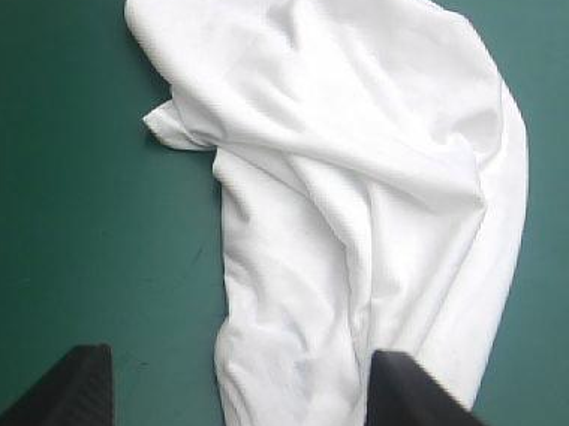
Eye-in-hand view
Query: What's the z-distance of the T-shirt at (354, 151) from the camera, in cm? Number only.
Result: 48.9
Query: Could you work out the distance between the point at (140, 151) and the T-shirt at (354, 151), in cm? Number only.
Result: 15.3
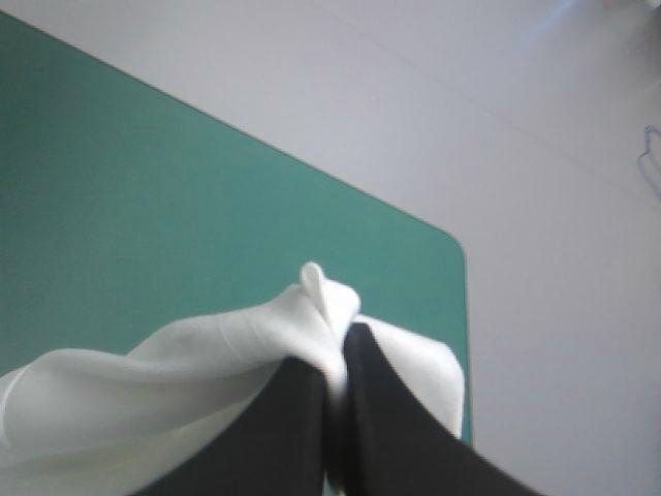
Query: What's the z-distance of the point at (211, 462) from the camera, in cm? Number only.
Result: 6.6
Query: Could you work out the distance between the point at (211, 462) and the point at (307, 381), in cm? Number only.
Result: 2.6
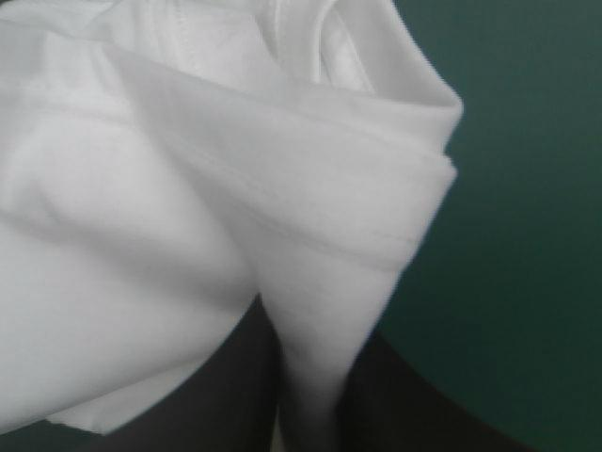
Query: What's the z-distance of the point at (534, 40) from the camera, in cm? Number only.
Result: 16.1
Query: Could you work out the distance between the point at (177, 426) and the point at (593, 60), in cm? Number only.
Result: 17.2
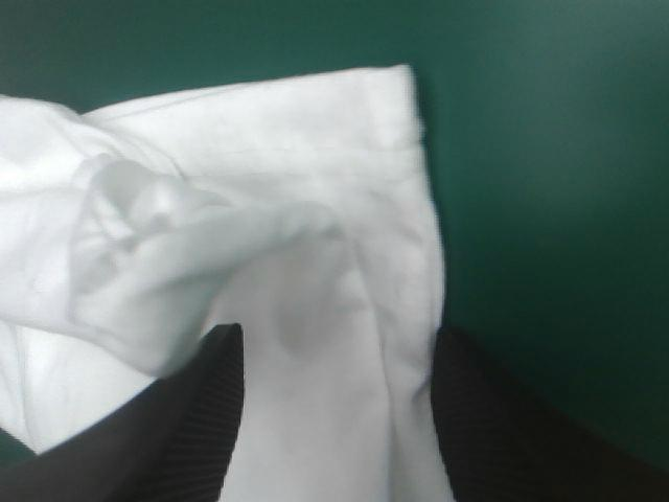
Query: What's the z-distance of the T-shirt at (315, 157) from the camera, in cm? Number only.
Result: 12.5
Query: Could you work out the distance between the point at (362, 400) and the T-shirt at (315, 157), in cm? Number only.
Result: 6.1
